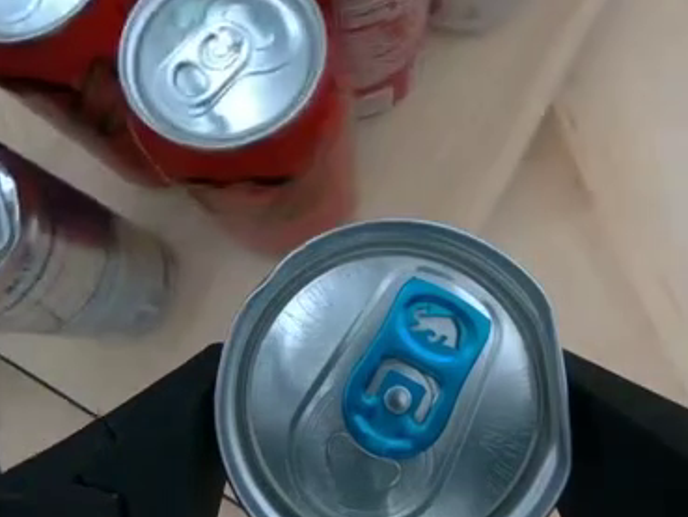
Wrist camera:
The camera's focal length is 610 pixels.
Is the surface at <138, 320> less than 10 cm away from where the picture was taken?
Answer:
no
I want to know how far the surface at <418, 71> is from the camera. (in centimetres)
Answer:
28.3 cm
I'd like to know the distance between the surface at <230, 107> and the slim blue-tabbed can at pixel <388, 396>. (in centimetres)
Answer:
9.1 cm
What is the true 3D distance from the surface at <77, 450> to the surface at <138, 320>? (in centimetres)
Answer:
19.1 cm
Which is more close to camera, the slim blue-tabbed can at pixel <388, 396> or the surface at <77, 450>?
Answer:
the surface at <77, 450>
